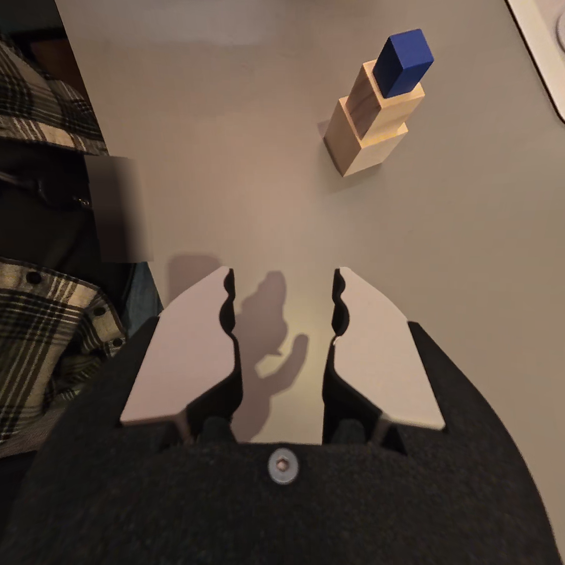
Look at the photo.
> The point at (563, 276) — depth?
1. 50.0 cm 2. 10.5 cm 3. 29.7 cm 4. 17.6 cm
3.
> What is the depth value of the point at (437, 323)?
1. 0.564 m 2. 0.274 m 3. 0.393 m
2.
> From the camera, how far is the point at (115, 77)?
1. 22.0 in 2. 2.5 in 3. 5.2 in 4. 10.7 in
4.
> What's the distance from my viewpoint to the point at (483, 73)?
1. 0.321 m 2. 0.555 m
1.
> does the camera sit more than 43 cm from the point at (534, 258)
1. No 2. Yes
1.
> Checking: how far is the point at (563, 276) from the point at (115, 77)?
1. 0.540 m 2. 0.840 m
1.
